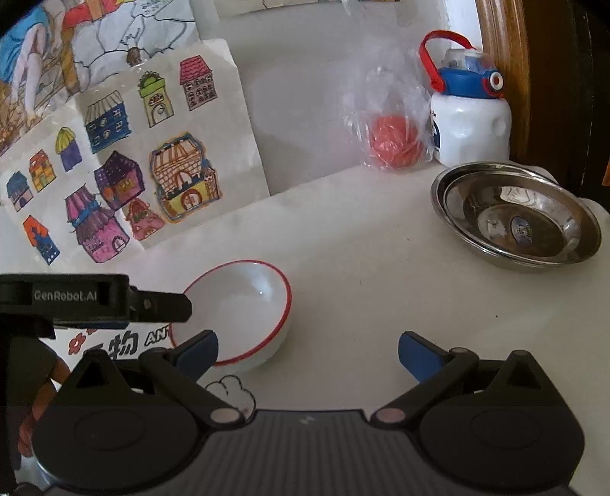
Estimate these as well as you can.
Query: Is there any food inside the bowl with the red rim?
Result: No, that bowl looks empty.
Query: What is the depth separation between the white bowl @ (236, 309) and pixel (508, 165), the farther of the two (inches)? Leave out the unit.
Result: 1.5
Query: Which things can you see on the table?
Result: A bowl, metal dishes, a bottle, a bagged round item
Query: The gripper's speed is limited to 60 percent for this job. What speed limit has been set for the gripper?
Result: The gripper's speed is limited to 60 percent.
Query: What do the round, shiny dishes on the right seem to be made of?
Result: They seem to be made of shiny metal, probably stainless steel.
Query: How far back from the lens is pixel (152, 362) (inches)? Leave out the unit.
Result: 3.0
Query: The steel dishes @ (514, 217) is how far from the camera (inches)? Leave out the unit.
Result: 8.4
